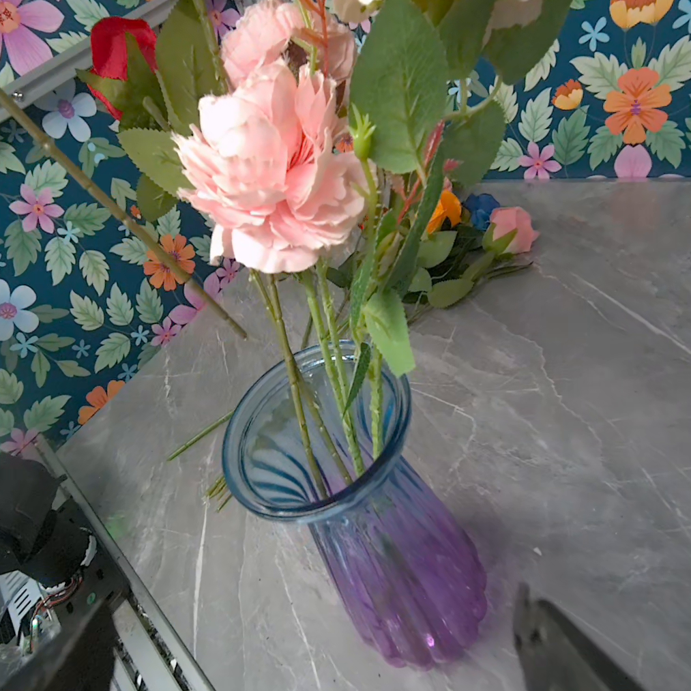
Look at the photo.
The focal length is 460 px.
how far to strafe and how far to raise or lower to aim at the heavy pink bloom at (277, 193)
=> left by 10 millimeters, then up by 65 millimeters
How far must the jaws travel forward to reach the level of the heavy pink bloom at (277, 193)?
=> 101 millimeters
